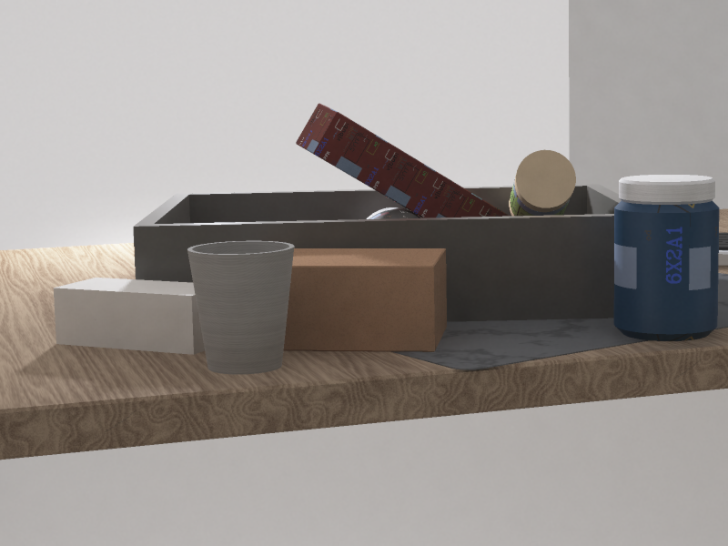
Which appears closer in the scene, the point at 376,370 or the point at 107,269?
the point at 376,370

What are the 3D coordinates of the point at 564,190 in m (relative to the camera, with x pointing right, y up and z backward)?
(0.159, 0.065, -1.150)

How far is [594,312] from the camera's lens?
3.468 ft

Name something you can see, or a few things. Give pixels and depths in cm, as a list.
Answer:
- bottle [542,185]: 115.1 cm
- cup [242,303]: 88.5 cm

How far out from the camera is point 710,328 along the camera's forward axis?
0.971m

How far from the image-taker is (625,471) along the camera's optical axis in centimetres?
345.7

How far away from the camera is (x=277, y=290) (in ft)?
2.933

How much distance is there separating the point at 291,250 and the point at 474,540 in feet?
7.144

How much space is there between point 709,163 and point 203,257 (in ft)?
15.879

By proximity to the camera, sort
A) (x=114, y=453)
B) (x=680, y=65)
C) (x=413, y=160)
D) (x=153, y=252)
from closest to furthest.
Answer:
(x=153, y=252), (x=413, y=160), (x=114, y=453), (x=680, y=65)

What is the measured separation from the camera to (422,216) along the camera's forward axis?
1.186 m

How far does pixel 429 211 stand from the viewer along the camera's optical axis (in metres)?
1.187

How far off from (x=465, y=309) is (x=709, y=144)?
4629 mm

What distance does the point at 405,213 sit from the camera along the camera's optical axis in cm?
117.4

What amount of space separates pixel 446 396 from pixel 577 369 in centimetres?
8.9

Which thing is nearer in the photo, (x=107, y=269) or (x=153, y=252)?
(x=153, y=252)

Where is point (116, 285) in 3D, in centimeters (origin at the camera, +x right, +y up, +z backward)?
(-17.2, -0.9, -100.9)

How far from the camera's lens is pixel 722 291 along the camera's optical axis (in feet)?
3.819
